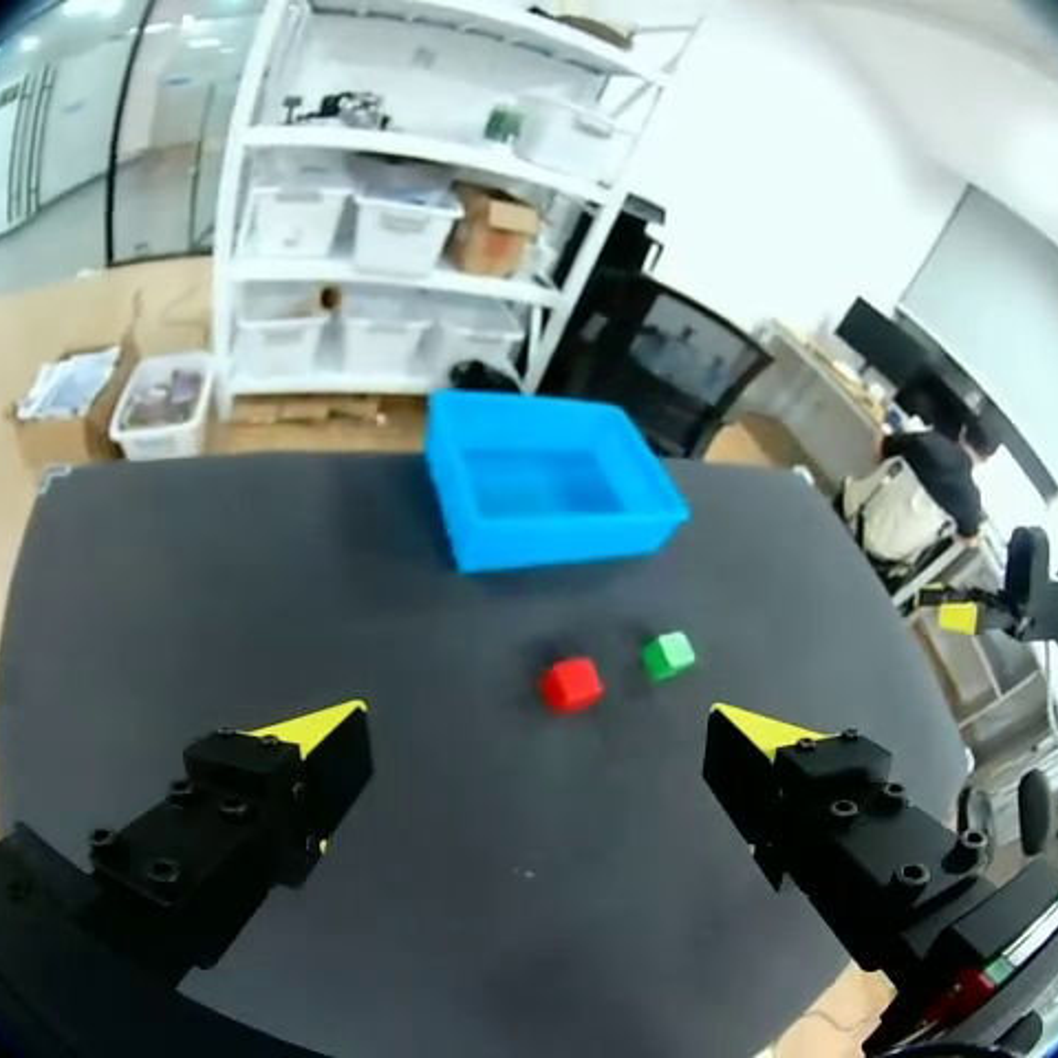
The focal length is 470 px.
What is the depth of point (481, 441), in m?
0.484
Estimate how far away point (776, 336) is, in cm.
251.7
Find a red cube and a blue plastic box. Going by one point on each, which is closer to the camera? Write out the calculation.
Red cube: pixel (569, 684), depth ≈ 32.8 cm
Blue plastic box: pixel (545, 479), depth ≈ 50.4 cm
Comparison: 32.8 < 50.4
Closer to the camera: red cube
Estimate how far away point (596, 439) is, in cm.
54.7
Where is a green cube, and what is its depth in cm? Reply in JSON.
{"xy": [666, 655], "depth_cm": 37.8}
